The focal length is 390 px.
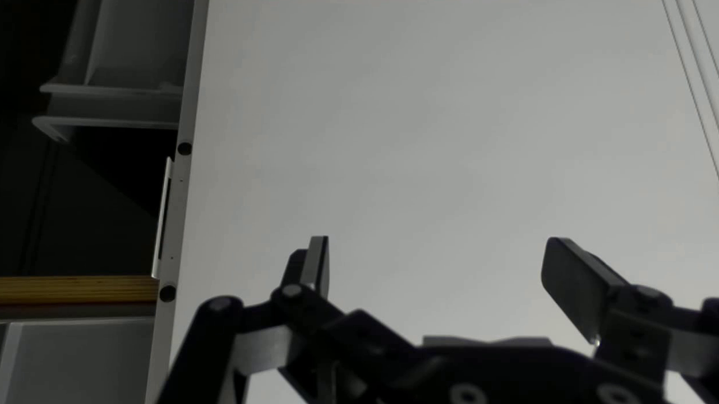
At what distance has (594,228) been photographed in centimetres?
42.9

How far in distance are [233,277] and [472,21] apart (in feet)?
1.378

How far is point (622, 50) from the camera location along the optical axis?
520 mm

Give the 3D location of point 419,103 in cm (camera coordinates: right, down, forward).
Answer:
(6.9, -11.2, 45.1)

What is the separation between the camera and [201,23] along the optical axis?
1.468ft

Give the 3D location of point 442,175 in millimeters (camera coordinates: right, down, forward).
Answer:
(90, -29, 428)

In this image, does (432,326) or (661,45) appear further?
(661,45)

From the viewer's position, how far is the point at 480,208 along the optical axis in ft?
1.384

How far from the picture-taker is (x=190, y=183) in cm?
38.6

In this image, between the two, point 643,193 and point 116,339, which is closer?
point 116,339

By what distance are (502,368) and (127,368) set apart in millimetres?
398

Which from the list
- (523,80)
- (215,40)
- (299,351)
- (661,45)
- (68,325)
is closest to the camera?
(299,351)

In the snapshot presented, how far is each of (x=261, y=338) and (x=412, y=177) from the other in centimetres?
33.5

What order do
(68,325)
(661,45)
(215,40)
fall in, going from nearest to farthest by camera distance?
1. (68,325)
2. (215,40)
3. (661,45)

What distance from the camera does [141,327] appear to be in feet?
1.243

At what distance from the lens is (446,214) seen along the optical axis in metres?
0.415

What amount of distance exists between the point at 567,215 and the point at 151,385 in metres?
0.436

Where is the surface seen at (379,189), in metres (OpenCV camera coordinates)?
(0.022, -0.013, 0.413)

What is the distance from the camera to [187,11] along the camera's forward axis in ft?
1.644

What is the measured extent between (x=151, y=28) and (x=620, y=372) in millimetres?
572

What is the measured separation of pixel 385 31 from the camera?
1.563ft

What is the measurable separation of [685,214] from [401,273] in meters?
0.334

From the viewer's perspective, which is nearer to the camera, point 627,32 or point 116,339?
point 116,339
